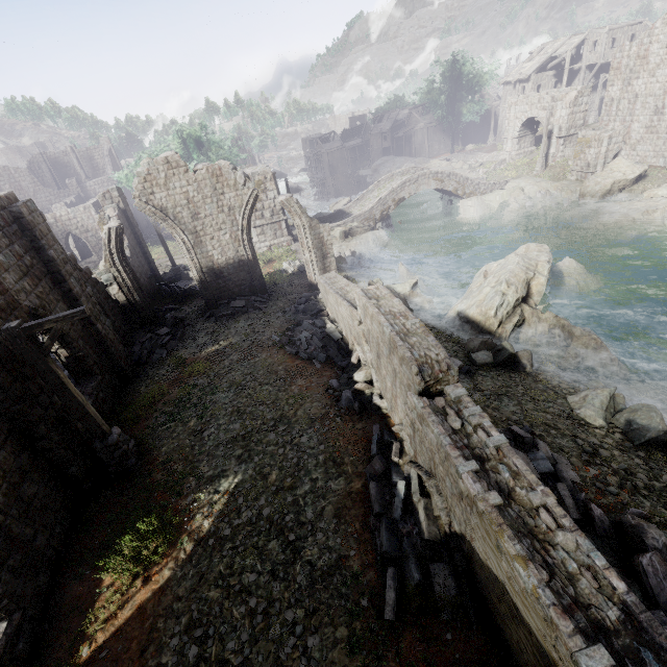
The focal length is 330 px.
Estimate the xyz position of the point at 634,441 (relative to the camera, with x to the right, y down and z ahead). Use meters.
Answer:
(7.58, 2.72, 8.41)

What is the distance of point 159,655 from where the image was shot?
5578 mm

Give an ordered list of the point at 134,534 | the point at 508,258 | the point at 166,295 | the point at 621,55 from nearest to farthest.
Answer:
the point at 134,534, the point at 508,258, the point at 166,295, the point at 621,55

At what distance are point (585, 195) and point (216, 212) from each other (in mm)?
28469

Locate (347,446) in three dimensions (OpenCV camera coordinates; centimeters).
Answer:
(35, 285, 840)

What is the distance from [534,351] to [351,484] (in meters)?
10.0

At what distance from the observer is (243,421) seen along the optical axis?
10.1 metres

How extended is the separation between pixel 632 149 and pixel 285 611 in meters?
39.7

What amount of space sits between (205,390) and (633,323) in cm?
1891

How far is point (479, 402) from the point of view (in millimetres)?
9391

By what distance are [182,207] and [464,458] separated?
52.4ft

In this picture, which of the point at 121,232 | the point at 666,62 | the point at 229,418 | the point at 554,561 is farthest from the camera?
the point at 666,62

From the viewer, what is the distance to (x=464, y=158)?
47688mm

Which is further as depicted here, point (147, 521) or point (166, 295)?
point (166, 295)

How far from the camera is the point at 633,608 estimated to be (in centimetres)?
321

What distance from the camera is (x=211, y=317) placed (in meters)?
17.9

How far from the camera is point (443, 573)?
551cm

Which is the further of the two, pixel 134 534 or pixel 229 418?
pixel 229 418

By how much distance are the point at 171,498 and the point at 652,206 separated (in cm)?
3134

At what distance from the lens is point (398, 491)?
6.57m

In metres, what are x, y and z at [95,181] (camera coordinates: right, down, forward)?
(-33.56, -21.37, 47.00)

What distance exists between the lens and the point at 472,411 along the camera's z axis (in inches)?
215

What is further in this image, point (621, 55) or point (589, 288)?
point (621, 55)
